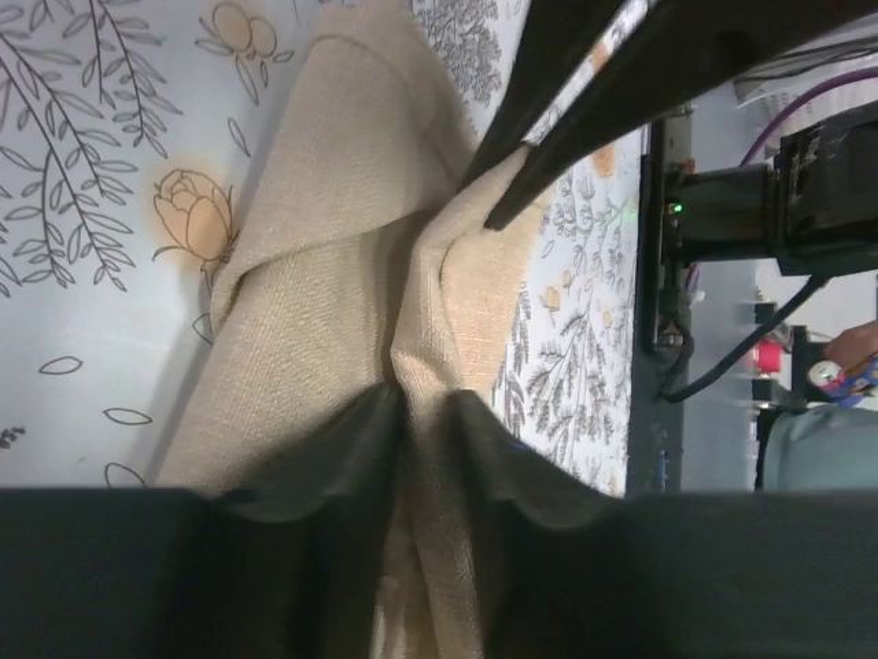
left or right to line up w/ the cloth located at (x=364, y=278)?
Left
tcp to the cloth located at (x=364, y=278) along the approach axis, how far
About 17 mm
